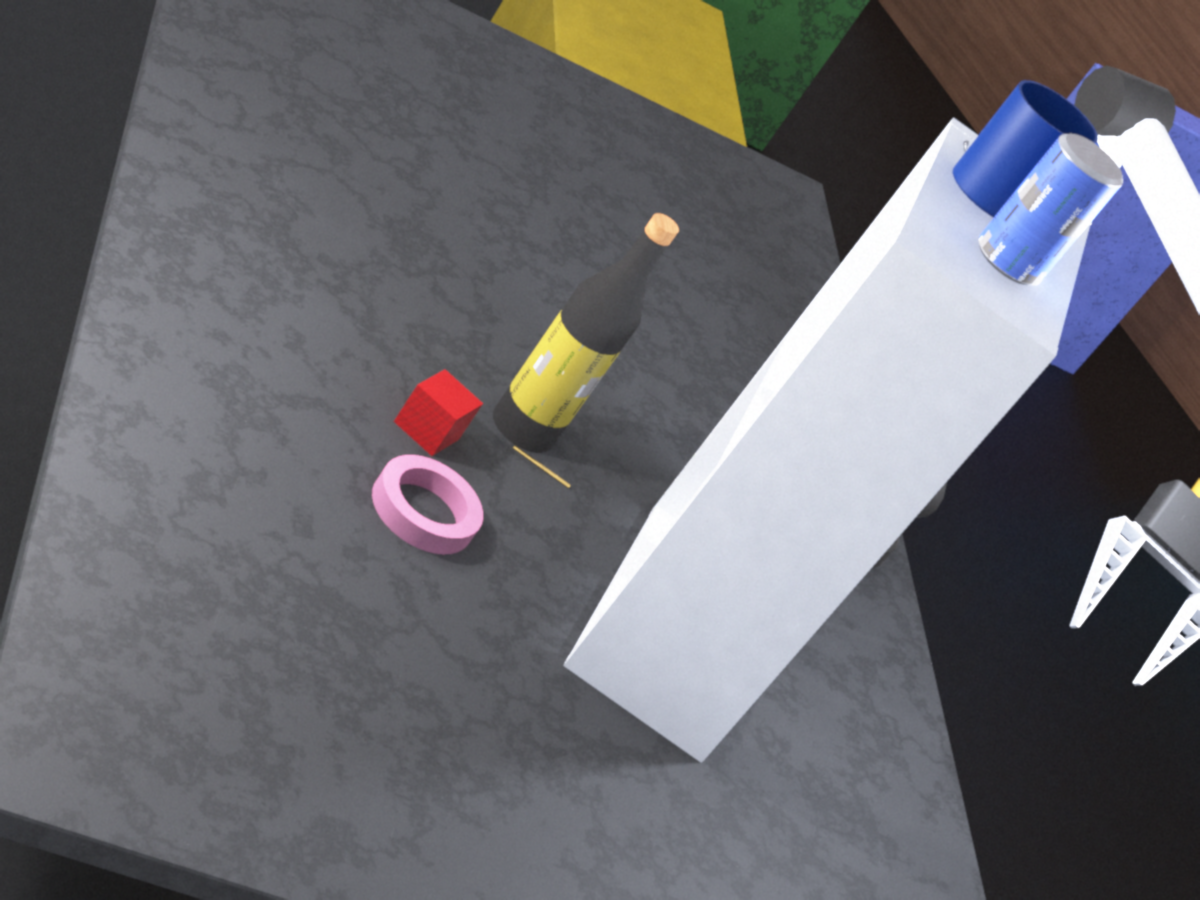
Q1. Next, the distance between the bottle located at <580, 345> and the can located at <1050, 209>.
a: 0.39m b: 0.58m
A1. b

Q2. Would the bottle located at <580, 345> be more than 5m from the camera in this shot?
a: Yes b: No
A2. b

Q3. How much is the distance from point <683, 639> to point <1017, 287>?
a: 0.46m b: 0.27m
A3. a

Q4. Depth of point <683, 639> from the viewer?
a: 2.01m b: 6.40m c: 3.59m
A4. a

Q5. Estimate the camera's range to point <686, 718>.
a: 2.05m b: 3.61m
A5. a

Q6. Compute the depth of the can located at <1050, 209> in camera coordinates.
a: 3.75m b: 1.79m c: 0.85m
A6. b

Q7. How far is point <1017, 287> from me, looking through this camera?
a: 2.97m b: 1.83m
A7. b

